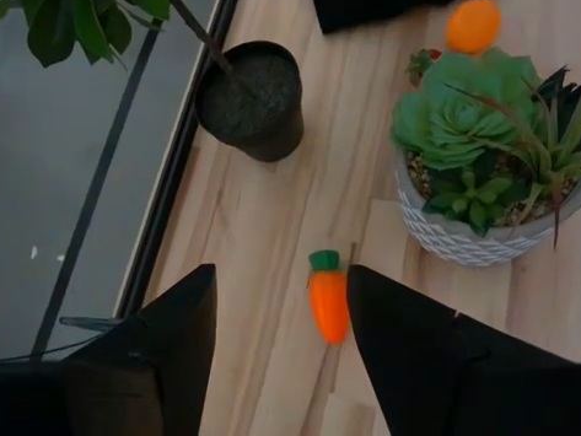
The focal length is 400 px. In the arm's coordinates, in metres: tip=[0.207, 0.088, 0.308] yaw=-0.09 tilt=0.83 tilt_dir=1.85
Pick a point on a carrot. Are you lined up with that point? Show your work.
Carrot: pixel (328, 278)
Going straight down, the gripper lands at: (383, 362)
Offset right in the picture ≈ -0.039 m
Offset up in the picture ≈ 0.077 m
Picture right, in the arm's axes = (cos(yaw), sin(yaw)) = (cos(-0.09), sin(-0.09)) = (0.996, -0.090)
Picture up, in the arm's axes = (-sin(yaw), cos(yaw)) = (0.090, 0.996)
Move = offset right × picture right + offset up × picture up = -0.039 × (0.996, -0.090) + 0.077 × (0.090, 0.996) = (-0.032, 0.080) m
Goal = tip + move = (0.207, 0.088) + (-0.032, 0.080) = (0.175, 0.168) m
Distance to move = √((-0.032)² + 0.080²) = 0.086 m
Lined up (within 0.02 m)? 0.086 ≥ 0.02, so no
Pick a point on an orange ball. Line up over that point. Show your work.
Orange ball: pixel (473, 23)
Going straight down, the gripper lands at: (383, 362)
Offset right in the picture ≈ 0.138 m
Offset up in the picture ≈ 0.325 m
Picture right, in the arm's axes = (cos(yaw), sin(yaw)) = (cos(-0.09), sin(-0.09)) = (0.996, -0.090)
Picture up, in the arm's axes = (-sin(yaw), cos(yaw)) = (0.090, 0.996)
Move = offset right × picture right + offset up × picture up = 0.138 × (0.996, -0.090) + 0.325 × (0.090, 0.996) = (0.167, 0.311) m
Goal = tip + move = (0.207, 0.088) + (0.167, 0.311) = (0.374, 0.399) m
Distance to move = √(0.167² + 0.311²) = 0.353 m
Lined up before moving (within 0.02 m)? 0.353 ≥ 0.02, so no
